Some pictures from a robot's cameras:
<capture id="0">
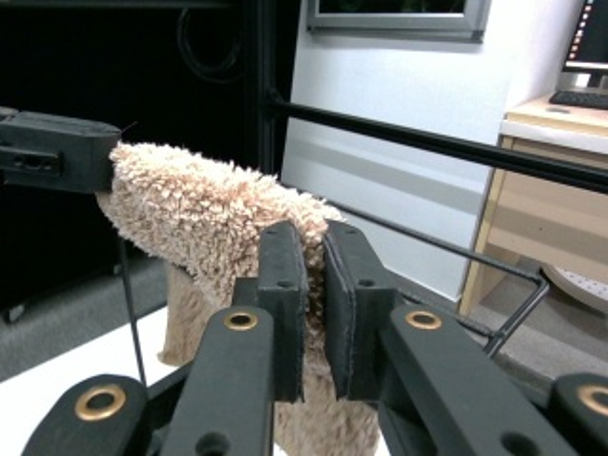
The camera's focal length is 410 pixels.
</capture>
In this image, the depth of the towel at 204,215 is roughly 0.13 meters.
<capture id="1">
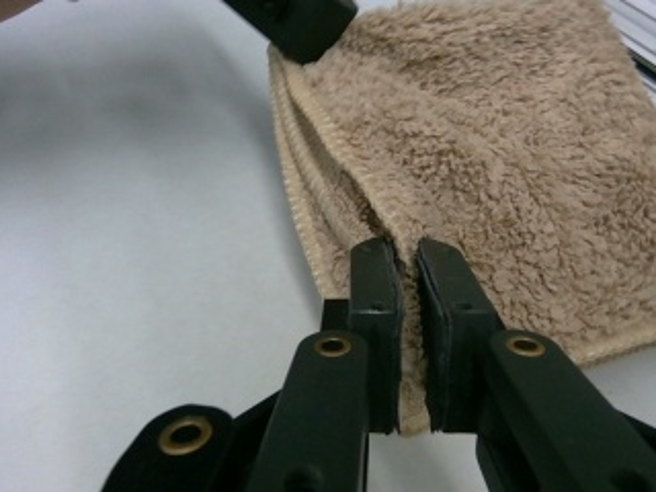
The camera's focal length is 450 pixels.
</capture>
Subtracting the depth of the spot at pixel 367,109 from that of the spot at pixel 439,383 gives -0.06 meters.
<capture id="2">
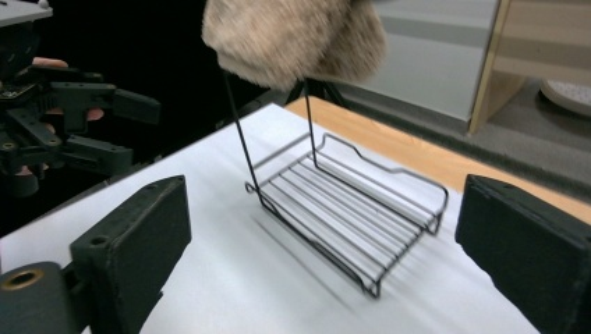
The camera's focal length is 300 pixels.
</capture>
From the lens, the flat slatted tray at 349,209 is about 0.39 meters away.
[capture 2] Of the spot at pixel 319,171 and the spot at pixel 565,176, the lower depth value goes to the spot at pixel 319,171.
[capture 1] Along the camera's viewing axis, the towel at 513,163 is 0.13 meters out.
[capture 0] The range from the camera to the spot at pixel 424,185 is 1.43 meters.
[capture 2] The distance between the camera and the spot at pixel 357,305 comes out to 0.30 meters.
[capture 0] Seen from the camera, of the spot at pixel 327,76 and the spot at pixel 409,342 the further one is the spot at pixel 327,76.
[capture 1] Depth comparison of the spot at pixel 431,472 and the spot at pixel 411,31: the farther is the spot at pixel 411,31.
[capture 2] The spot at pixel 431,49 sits 1.36 meters from the camera.
